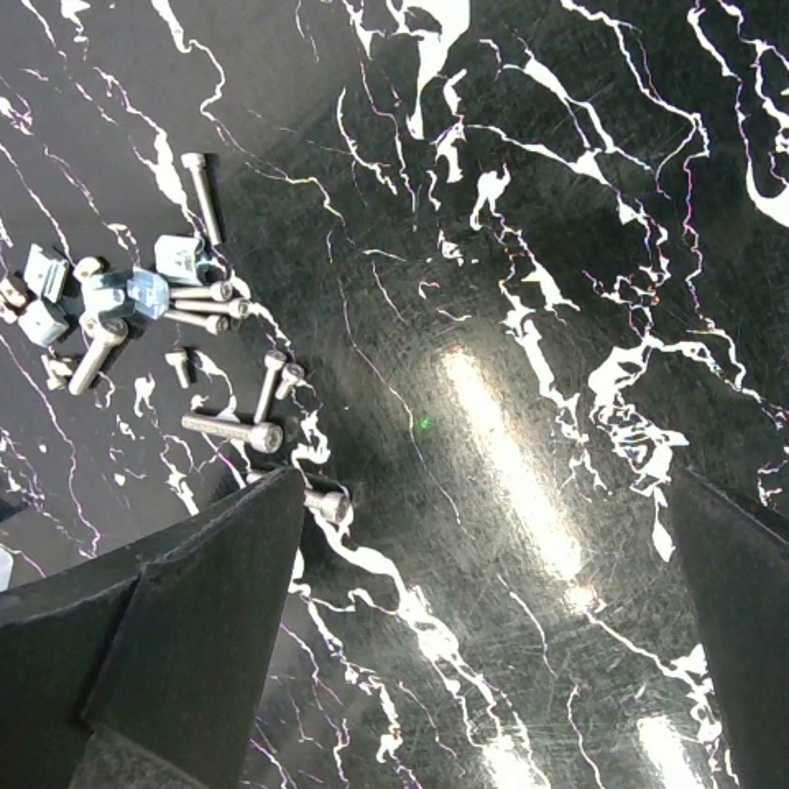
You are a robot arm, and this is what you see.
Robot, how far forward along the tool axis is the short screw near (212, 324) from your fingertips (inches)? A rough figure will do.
5 inches more.

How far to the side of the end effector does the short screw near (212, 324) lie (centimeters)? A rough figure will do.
11 centimeters to the left, more or less.

